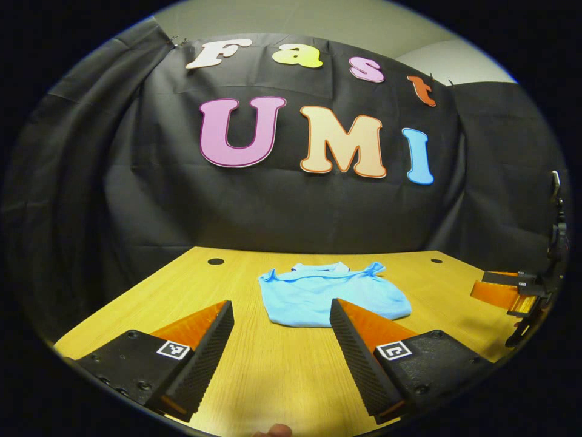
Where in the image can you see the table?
(285, 376)

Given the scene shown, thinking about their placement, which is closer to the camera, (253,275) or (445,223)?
(253,275)

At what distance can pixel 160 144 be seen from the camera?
0.567m

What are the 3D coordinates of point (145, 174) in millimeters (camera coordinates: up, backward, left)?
(197, -574, 555)

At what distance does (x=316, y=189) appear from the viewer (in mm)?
643

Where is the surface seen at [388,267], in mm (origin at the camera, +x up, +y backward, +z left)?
(-173, -542, -310)

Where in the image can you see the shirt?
[330,295]

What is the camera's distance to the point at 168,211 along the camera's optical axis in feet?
2.032

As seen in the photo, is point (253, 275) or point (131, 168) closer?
point (253, 275)

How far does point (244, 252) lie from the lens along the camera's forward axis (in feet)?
2.141

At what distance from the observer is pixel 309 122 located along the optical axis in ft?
1.991

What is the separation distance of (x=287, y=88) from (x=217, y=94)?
26.8 centimetres

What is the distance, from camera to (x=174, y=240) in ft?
2.081

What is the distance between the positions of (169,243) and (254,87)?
2.487ft

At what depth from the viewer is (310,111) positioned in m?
0.601

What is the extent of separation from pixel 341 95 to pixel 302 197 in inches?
19.43

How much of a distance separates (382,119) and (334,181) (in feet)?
1.208

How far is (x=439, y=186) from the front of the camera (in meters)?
0.643

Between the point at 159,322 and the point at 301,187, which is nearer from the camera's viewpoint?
the point at 159,322
